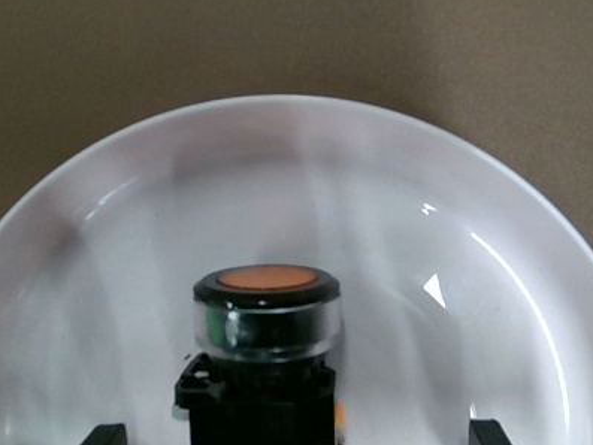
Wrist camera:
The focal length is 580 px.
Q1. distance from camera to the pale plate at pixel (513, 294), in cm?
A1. 14.8 cm, roughly.

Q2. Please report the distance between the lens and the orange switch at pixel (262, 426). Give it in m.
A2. Depth: 0.130 m.

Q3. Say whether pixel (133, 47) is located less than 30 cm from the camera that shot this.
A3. yep

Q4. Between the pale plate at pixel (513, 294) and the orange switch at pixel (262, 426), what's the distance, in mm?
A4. That's roughly 72 mm.

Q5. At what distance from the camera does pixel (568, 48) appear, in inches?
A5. That's 5.8 in.

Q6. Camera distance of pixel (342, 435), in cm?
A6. Somewhere near 15.2 cm.

